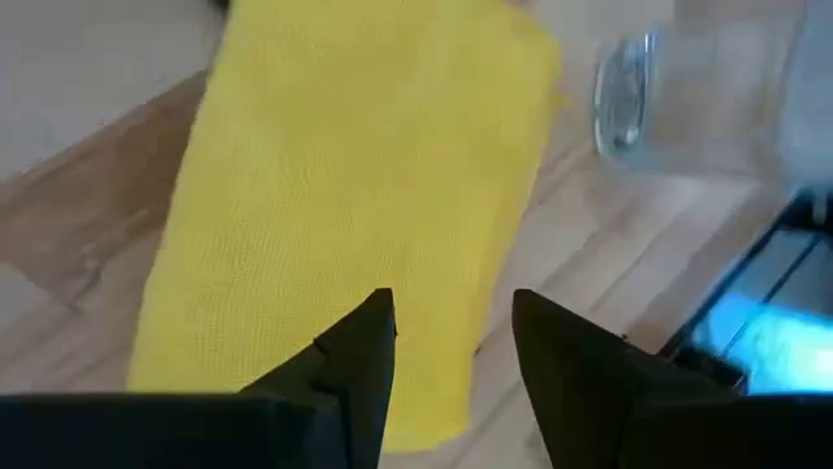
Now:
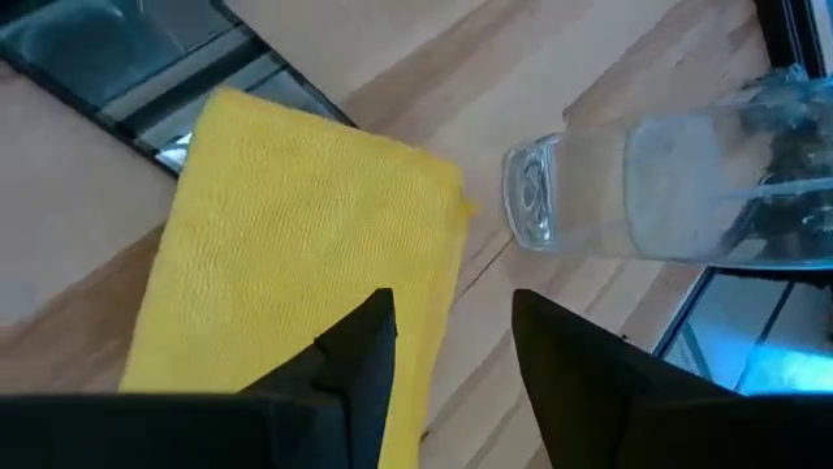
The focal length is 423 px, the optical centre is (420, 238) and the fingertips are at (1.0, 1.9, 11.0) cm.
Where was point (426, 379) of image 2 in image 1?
[488, 296]
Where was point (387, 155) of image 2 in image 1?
[478, 16]
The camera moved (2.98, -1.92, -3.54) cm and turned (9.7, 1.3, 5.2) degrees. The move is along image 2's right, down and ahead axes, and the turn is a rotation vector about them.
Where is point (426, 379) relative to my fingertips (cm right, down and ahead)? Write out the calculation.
Match in image 1: (488, 296)
Lens distortion: small
Without the rotation = (488, 296) rotated by (-9.7, -1.3, -5.2) degrees = (489, 365)
Shift in x = 489 - 426 = 63 px
Pixels from centre = 489 - 420 = 69 px
Depth = (focal length × move right - pixels from centre × move ahead) / shift = (423 × 2.98 - 69 × (-3.54)) / 63 = (1260.54 - (-244.26)) / 63 = 1504.8 / 63 = 23.9 cm
Right of the camera = (x - centre x) × depth / focal length = (426 - 420) × 23.9 / 423 = 0.3 cm
Down from the camera = (y - centre y) × depth / focal length = (379 - 238) × 23.9 / 423 = 8.0 cm
Offset = (right, down, depth) - fingertips = (0.3, 8.0, 23.9) - (1.0, 1.9, 11.0) = (-0.7, 6.1, 12.9) cm
If I closed now, would that point be between the fingertips? no
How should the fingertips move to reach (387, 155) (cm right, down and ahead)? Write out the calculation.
Match in image 1: (478, 16)
Lens distortion: small
Without the rotation = (478, 16) rotated by (-9.7, -1.3, -5.2) degrees = (449, 97)
Shift in x = 449 - 387 = 62 px
Pixels from centre = 449 - 420 = 29 px
Depth = (focal length × move right - pixels from centre × move ahead) / shift = (423 × 2.98 - 29 × (-3.54)) / 62 = (1260.54 - (-102.66)) / 62 = 1363.2 / 62 = 22.0 cm
Right of the camera = (x - centre x) × depth / focal length = (387 - 420) × 22.0 / 423 = -1.7 cm
Down from the camera = (y - centre y) × depth / focal length = (155 - 238) × 22.0 / 423 = -4.3 cm
Offset = (right, down, depth) - fingertips = (-1.7, -4.3, 22.0) - (1.0, 1.9, 11.0) = (-2.7, -6.2, 11.0) cm
If I closed now, would that point be between the fingertips? no
